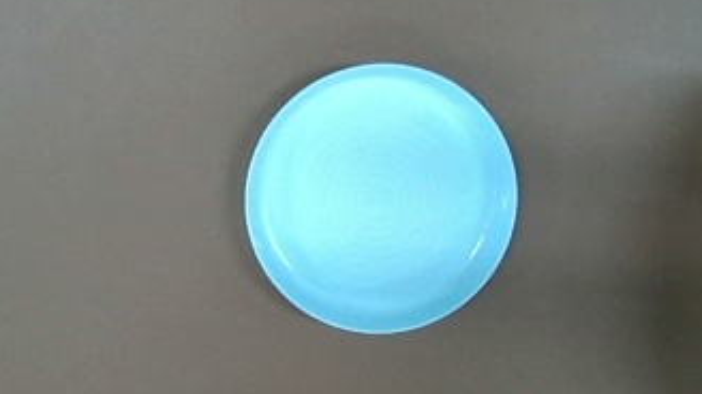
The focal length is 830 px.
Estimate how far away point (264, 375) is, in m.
0.60
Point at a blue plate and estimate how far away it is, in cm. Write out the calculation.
Pixel: (384, 185)
Edge pixels: (247, 199), (516, 199)
Size in the image = 516 - 247 = 269 px
True size ≈ 18.5 cm
Distance = focal length × true size / size in the image = 830 × 18.5 / 269 = 57.1 cm
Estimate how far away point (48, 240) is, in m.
0.58
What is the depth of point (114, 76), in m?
0.57
